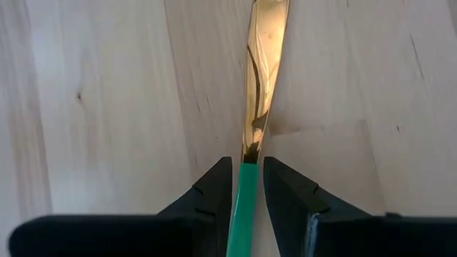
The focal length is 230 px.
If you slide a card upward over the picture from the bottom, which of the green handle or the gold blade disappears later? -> the gold blade
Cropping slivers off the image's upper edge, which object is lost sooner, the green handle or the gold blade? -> the gold blade
